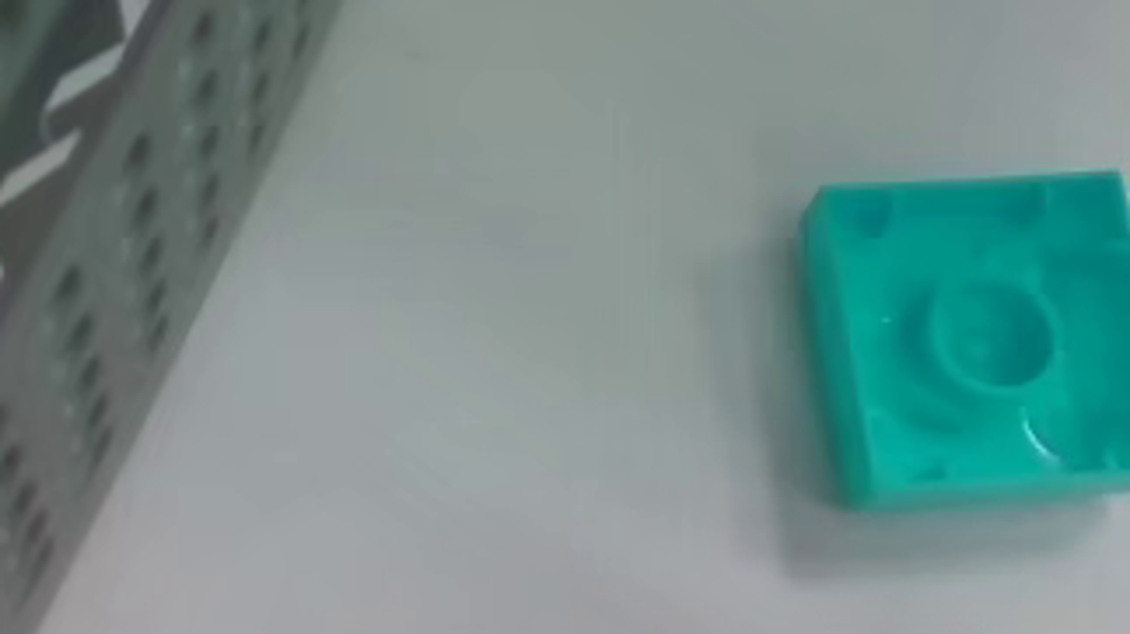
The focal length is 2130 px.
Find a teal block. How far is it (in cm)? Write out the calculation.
Location: (988, 341)
Edges: (985, 184), (1005, 498)
Size in the image = √((1005 - 985)² + (498 - 184)²) = 315 px
True size ≈ 3.2 cm
Distance from the camera = focal length × true size / size in the image = 2130 × 3.2 / 315 = 21.6 cm
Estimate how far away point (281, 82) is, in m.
0.19
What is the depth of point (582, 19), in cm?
23.4
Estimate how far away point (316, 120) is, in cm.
22.7
